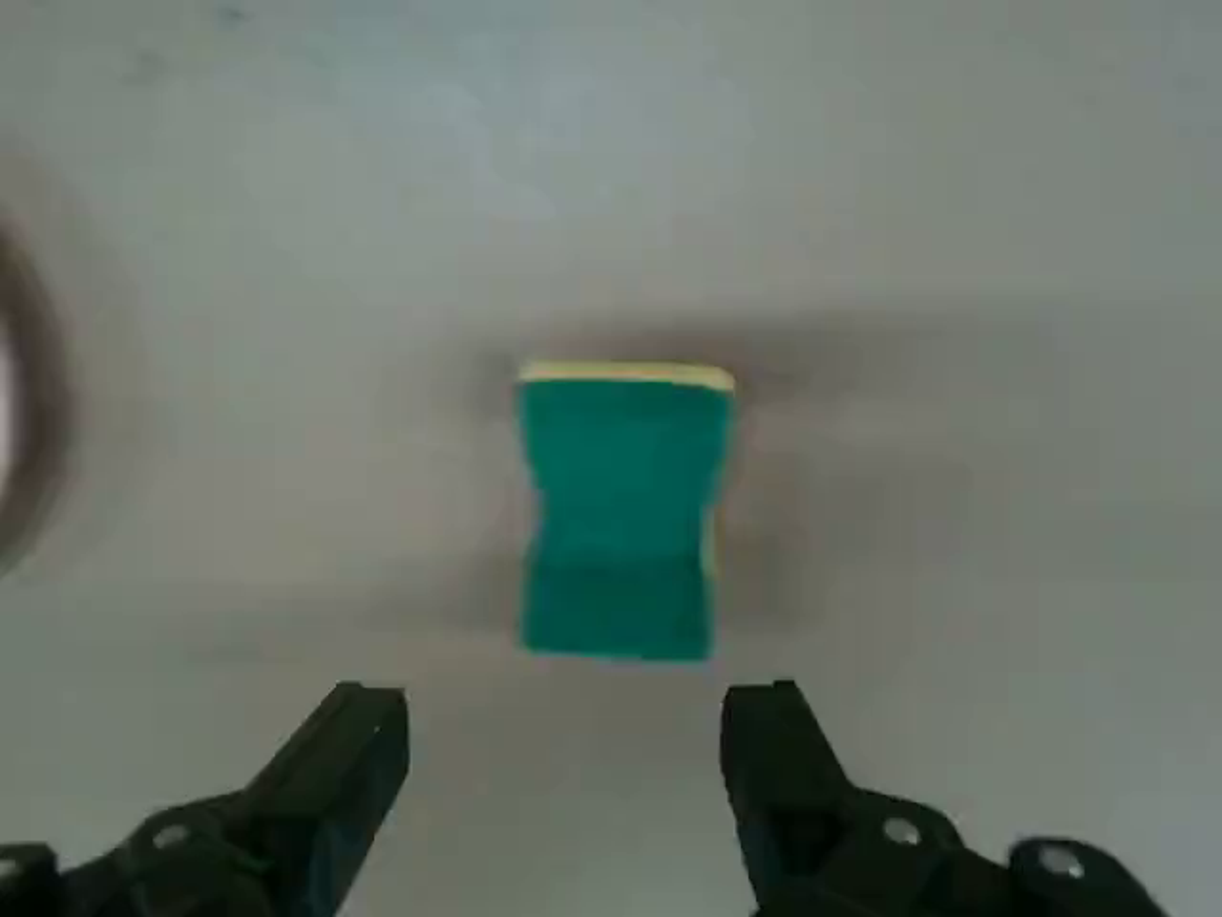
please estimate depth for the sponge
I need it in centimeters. approximately 25.1 cm
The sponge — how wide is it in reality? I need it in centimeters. approximately 5.8 cm
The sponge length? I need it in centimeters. approximately 10.2 cm
